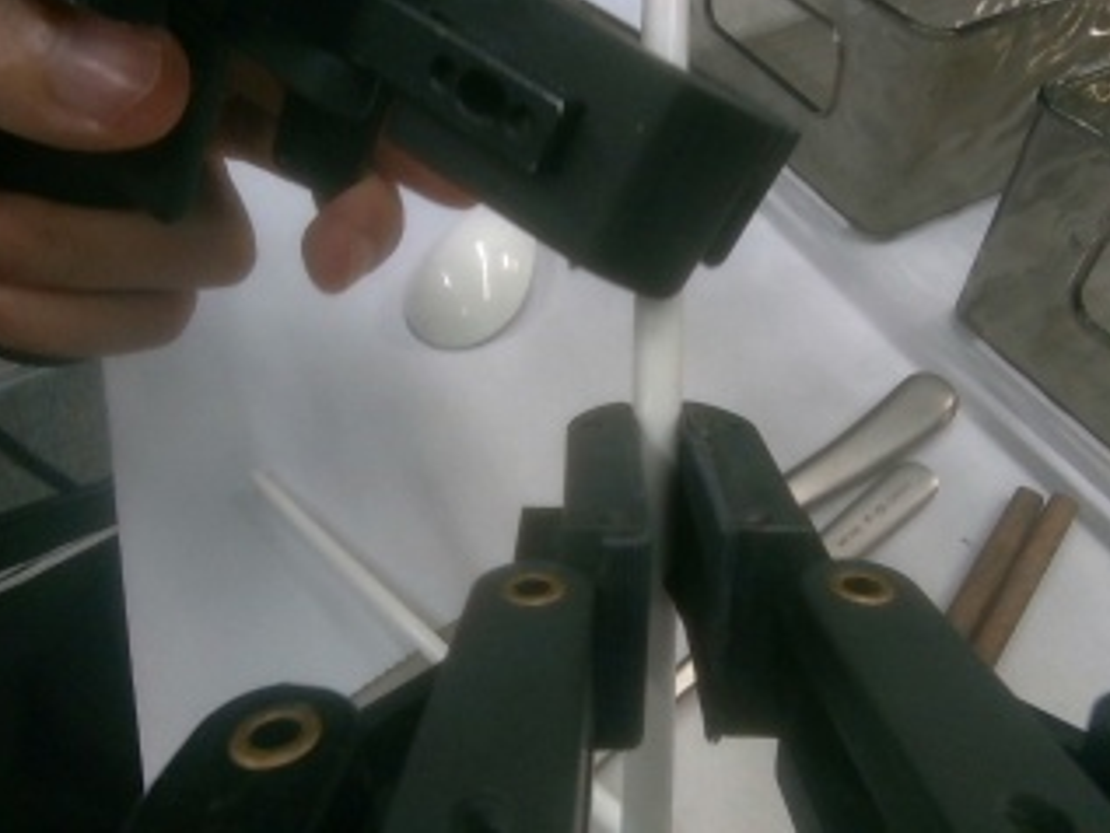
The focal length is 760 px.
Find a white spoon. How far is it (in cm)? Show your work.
Position in the image: (470, 278)
Edges: (427, 255), (515, 314)
Apparent span = √((515 - 427)² + (314 - 255)²) = 106 px
Physical span ≈ 3.8 cm
Depth = focal length · physical span / apparent span = 760 · 3.8 / 106 = 27.2 cm
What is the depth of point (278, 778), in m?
0.05
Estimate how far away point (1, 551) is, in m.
0.32
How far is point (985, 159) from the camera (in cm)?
25.6
